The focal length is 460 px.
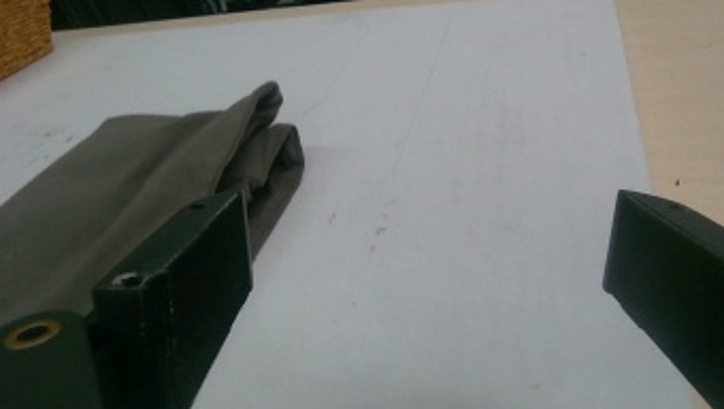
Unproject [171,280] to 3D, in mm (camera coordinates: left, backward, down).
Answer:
(28, -71, 11)

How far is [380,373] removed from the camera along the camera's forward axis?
0.17 meters

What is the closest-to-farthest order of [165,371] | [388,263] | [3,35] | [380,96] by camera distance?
[165,371] → [388,263] → [380,96] → [3,35]

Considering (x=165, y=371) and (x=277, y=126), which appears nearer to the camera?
(x=165, y=371)

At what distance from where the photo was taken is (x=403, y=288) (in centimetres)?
19.0

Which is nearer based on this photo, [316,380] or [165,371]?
[165,371]

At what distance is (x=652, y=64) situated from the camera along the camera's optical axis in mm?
276

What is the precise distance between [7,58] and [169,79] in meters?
0.24

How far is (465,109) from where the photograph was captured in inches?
10.86

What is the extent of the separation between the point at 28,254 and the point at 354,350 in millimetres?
185

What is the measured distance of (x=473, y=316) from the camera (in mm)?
173

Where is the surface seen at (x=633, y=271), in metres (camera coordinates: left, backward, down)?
(-0.054, -0.090, 0.013)

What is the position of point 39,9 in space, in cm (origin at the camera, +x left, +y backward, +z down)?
(36.4, -53.1, -22.1)

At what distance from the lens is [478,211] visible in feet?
0.69

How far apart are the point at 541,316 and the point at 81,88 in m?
0.46

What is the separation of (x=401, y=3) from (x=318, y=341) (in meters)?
0.36

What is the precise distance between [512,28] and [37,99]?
1.436 ft

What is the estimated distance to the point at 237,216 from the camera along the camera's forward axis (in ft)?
0.32

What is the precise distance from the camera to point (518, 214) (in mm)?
205

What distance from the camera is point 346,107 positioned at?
1.010 feet

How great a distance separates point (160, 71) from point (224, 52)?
0.200 ft

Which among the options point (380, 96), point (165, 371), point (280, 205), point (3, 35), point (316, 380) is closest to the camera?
point (165, 371)
